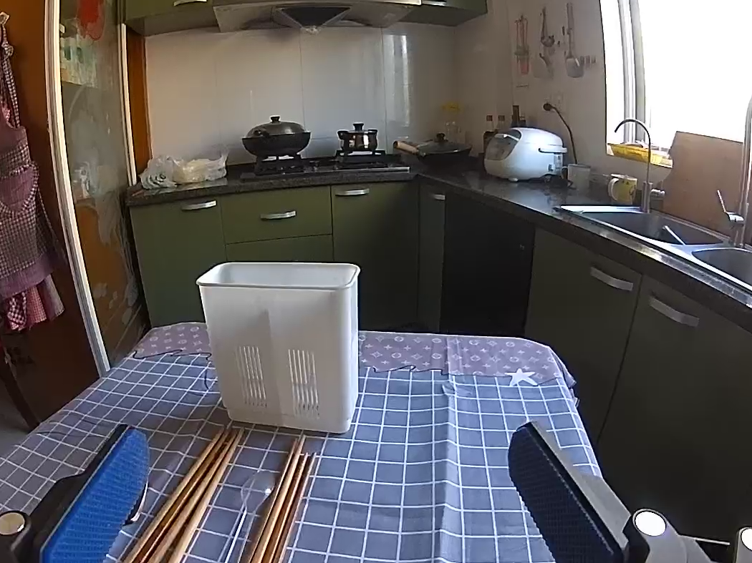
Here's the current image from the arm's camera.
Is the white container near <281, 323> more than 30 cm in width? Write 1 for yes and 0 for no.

0

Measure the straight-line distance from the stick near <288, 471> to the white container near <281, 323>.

13.4 cm

